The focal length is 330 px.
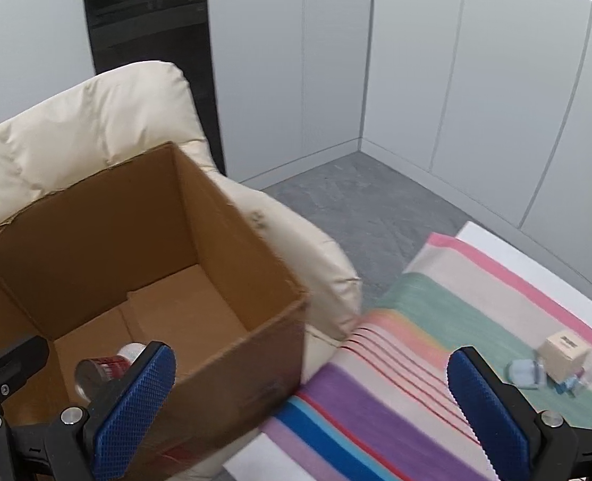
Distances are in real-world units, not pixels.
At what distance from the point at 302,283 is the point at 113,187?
27.1 centimetres

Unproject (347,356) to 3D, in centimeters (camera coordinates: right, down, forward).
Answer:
(5.9, 13.4, 35.7)

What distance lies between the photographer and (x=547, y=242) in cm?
97.9

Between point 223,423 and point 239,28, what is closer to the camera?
point 223,423

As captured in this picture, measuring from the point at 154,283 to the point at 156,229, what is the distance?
98 millimetres

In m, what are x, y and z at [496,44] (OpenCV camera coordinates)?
(0.675, -0.685, 0.819)

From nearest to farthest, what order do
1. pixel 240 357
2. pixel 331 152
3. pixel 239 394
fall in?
pixel 240 357, pixel 239 394, pixel 331 152

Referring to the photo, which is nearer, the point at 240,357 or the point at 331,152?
the point at 240,357

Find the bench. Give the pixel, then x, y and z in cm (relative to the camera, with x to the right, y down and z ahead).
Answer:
(549,280), at (42.3, 6.3, 42.6)

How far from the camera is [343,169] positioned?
150.4 centimetres

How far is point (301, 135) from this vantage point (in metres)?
1.353

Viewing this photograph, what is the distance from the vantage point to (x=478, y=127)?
41.20 inches

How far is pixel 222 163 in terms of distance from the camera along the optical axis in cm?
119.7

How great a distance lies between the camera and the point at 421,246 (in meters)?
1.134

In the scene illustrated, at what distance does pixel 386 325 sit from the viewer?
385mm

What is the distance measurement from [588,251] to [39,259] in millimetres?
1467

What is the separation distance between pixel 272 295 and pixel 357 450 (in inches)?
7.19

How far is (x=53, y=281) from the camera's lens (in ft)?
1.132
